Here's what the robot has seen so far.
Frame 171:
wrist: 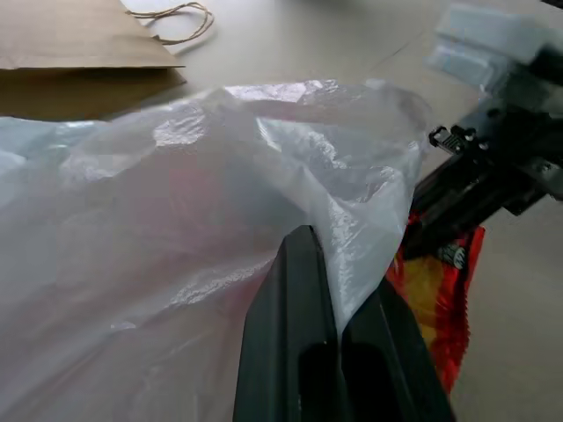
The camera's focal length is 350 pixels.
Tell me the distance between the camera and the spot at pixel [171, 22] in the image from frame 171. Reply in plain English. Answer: Estimated at 45.6 centimeters.
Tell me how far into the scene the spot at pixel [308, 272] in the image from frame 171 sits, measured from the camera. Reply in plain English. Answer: The spot at pixel [308, 272] in the image from frame 171 sits about 6.8 centimeters away.
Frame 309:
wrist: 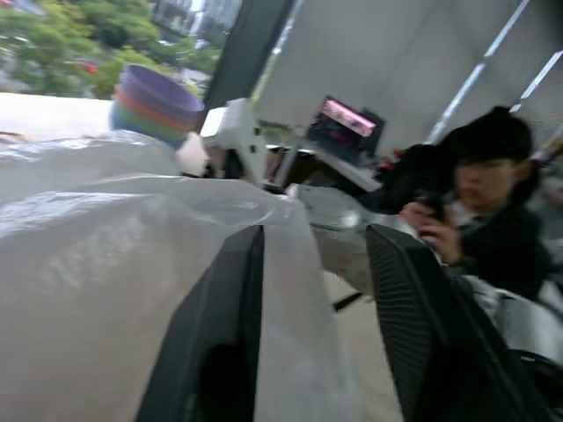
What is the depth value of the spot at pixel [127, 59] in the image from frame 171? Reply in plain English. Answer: 35.5 centimeters.
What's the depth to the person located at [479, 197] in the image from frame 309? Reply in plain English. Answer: It's 90.8 centimeters away.
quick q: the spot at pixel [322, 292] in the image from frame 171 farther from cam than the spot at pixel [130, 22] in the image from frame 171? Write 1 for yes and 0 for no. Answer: 0
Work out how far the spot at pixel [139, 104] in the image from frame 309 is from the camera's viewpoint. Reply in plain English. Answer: The spot at pixel [139, 104] in the image from frame 309 sits about 53.3 centimeters away.
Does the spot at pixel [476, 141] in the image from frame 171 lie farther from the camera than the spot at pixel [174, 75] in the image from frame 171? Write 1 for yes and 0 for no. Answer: 0
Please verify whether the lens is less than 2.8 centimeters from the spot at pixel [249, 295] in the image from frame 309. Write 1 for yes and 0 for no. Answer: 0
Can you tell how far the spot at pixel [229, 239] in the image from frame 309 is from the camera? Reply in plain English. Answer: It's about 8.5 centimeters away.
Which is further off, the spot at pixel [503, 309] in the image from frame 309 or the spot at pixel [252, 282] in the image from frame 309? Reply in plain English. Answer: The spot at pixel [503, 309] in the image from frame 309 is further away.
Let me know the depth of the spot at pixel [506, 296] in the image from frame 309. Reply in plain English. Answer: 37.9 centimeters, roughly.
